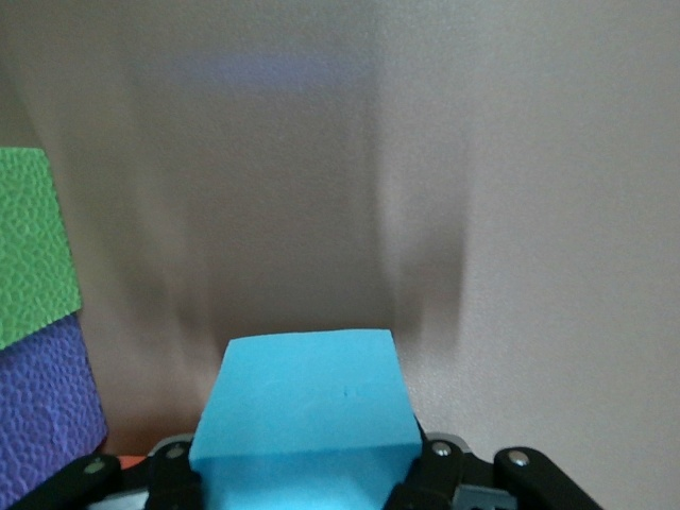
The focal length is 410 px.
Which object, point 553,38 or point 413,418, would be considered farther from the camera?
point 553,38

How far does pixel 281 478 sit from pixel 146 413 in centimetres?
10.0

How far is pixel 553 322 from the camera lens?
16.0cm

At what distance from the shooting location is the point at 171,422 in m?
0.175

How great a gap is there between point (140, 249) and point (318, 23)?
0.105 metres

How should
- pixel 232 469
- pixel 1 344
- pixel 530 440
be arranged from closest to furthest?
pixel 232 469, pixel 1 344, pixel 530 440

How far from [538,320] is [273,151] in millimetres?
120

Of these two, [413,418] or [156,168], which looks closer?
[413,418]

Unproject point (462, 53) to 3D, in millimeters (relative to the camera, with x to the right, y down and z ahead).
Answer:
(41, -69, 139)

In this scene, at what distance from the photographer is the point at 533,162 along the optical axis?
0.147m

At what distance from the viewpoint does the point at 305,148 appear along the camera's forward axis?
0.484 ft

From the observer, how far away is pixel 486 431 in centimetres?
17.2

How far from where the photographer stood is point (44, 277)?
144mm

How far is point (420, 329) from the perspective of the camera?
16.2 centimetres

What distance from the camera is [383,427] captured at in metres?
0.109

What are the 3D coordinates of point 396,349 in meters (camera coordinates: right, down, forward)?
(0.022, 0.037, 0.164)

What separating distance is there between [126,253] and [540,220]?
15.7 centimetres

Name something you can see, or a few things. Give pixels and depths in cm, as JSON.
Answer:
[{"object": "cyan block", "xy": [304, 409], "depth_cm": 11.6}, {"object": "green block", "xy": [32, 244], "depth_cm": 14.1}]
